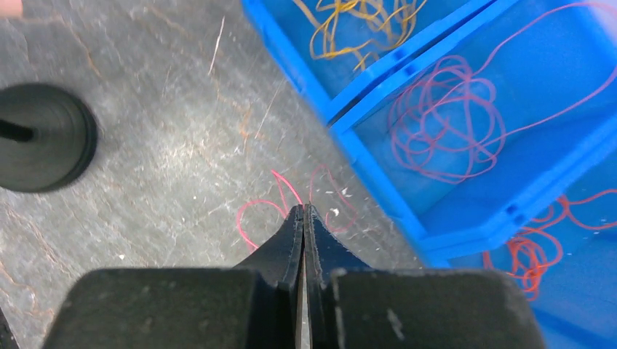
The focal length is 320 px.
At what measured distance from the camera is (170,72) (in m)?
0.349

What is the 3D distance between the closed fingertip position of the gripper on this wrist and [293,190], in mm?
204

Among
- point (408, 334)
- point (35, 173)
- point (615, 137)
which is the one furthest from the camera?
point (35, 173)

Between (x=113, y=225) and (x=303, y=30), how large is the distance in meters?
0.300

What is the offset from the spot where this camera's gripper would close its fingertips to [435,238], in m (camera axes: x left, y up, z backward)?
(-0.120, -0.042, -0.140)

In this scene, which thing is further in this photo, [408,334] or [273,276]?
[273,276]

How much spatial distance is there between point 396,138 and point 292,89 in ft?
0.439

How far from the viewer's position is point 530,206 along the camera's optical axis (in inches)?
10.16

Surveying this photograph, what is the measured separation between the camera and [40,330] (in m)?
0.318

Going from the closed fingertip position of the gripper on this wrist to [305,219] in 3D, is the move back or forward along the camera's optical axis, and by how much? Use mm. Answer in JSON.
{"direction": "back", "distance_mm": 28}

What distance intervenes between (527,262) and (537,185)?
6.10 inches

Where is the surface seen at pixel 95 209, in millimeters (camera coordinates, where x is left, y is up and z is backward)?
(225, -37, -331)

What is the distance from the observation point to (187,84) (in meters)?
0.350

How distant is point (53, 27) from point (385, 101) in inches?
14.43

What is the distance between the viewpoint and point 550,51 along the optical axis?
313 millimetres

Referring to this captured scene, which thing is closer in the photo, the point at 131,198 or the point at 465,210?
the point at 465,210

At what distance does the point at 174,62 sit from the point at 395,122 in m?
0.260

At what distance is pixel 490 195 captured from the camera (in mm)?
293

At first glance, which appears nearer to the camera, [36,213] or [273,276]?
[273,276]

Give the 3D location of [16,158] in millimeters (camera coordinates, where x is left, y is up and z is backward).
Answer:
(290, 16, -311)

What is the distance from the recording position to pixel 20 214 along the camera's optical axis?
32.4cm

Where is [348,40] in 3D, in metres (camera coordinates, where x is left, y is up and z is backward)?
(-0.048, 0.157, -0.365)

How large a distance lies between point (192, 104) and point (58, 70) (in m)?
0.147

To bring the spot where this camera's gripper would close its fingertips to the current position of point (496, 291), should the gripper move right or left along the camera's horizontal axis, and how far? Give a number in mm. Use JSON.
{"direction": "right", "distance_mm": 21}

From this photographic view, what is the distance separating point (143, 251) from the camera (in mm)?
333

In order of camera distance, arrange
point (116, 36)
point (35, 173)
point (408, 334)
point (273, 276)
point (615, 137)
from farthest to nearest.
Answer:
1. point (116, 36)
2. point (35, 173)
3. point (615, 137)
4. point (273, 276)
5. point (408, 334)

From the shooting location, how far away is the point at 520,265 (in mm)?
364
